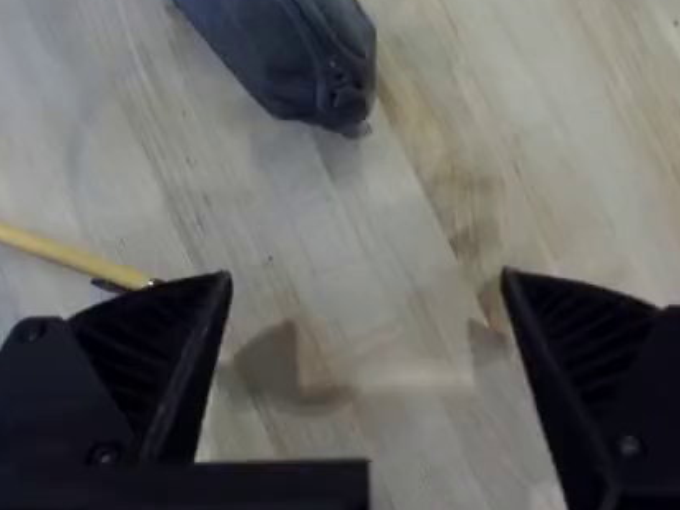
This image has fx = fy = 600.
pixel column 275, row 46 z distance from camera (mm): 297
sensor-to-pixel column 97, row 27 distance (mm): 352
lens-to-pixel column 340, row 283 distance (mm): 340
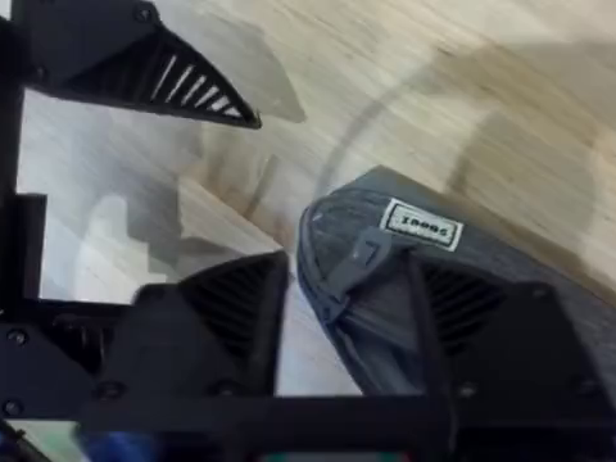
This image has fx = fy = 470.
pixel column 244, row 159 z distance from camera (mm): 292
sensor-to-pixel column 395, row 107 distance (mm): 255
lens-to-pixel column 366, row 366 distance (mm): 208
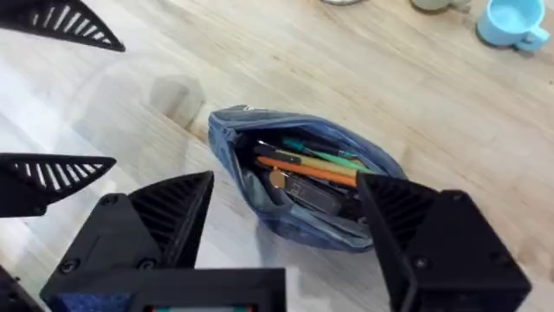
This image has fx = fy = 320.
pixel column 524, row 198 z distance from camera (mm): 336
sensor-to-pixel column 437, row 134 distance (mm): 365
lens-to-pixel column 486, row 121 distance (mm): 359
